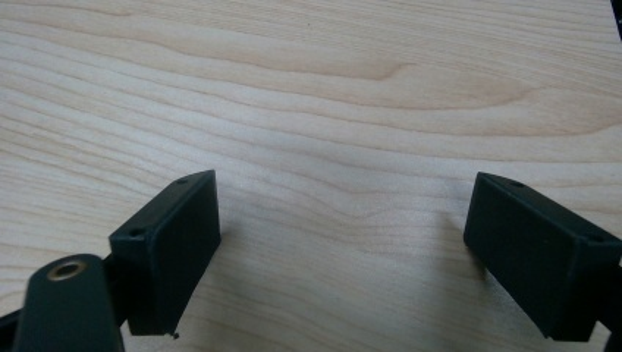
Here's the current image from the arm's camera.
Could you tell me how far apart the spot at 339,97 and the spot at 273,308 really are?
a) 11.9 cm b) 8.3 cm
b
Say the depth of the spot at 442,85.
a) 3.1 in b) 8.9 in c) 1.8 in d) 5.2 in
d
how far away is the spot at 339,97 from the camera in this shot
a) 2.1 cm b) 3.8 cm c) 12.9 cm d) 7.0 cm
c
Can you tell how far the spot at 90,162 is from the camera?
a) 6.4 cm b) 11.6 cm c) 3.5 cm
b
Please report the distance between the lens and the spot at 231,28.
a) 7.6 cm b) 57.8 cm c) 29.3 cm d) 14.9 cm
d
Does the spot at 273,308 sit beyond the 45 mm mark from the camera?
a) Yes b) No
a
